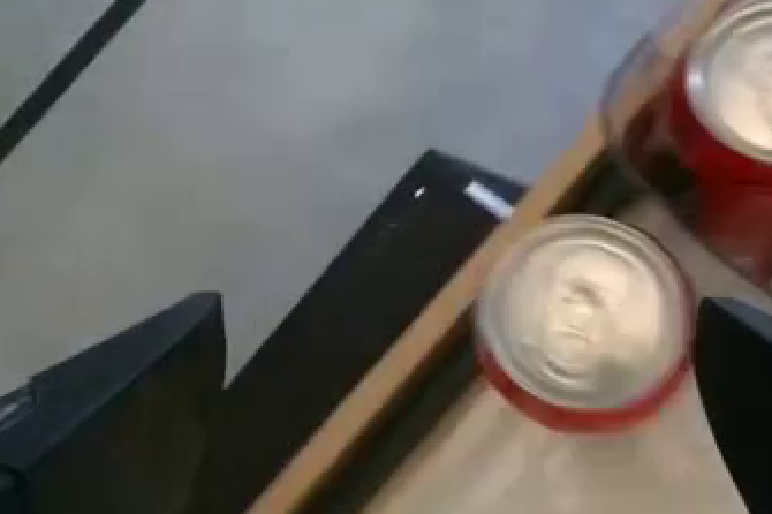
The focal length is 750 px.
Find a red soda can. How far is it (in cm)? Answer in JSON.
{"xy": [584, 316], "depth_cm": 20.6}
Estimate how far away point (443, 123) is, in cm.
134.2
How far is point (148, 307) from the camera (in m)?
1.384
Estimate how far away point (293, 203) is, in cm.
137.2
